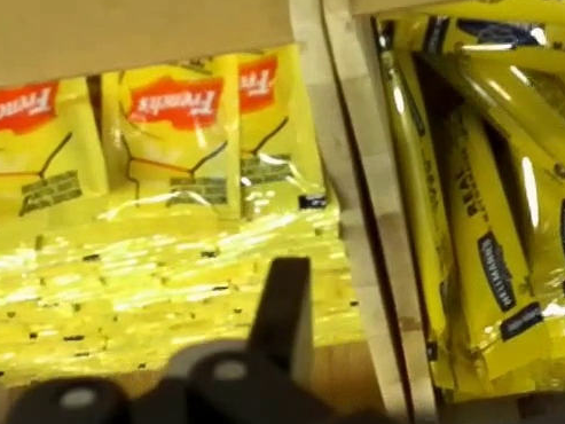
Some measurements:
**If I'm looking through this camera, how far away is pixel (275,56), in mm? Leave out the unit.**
222

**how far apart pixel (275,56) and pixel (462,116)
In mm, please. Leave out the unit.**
78

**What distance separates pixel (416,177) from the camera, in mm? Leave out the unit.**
244

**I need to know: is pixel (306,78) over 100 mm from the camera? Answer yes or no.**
Yes.

